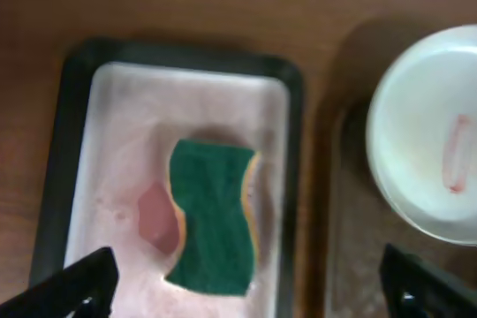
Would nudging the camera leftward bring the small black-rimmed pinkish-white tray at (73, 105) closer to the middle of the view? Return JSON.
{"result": "yes"}
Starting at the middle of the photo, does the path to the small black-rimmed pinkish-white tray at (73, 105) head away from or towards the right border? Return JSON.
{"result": "away from"}
